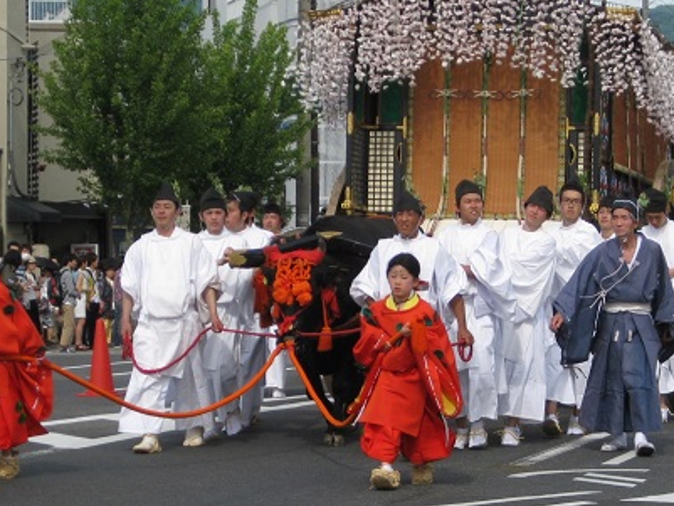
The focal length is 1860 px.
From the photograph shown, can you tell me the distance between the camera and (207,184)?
4368cm

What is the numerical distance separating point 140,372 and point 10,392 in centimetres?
203

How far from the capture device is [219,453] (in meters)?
13.5

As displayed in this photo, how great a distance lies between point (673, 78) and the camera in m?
22.9

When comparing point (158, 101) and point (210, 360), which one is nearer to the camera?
point (210, 360)

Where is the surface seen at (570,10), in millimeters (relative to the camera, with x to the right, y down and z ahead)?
(2582, -2674, 20516)

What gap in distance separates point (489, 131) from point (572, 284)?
7.77 metres

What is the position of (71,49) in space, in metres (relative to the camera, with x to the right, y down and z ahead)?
(-5.39, -4.13, 37.67)

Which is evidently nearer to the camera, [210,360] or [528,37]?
[210,360]

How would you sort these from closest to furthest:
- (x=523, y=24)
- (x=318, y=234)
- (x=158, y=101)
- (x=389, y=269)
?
(x=389, y=269)
(x=318, y=234)
(x=523, y=24)
(x=158, y=101)

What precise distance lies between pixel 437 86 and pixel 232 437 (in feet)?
25.3

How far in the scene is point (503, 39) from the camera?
67.9 feet

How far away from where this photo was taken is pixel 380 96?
848 inches

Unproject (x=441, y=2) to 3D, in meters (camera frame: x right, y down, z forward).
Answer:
(1.16, -2.78, 20.59)

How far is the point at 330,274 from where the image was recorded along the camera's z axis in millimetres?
14195

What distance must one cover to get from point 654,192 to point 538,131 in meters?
4.86

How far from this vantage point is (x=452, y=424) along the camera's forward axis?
14.2 metres

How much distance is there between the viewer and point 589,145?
20893mm

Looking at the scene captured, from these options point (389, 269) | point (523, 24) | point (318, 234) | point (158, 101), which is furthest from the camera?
point (158, 101)

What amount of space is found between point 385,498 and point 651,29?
12.1 meters

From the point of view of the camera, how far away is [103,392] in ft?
42.0

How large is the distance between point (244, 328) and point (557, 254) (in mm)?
2736

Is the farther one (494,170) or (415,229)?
(494,170)
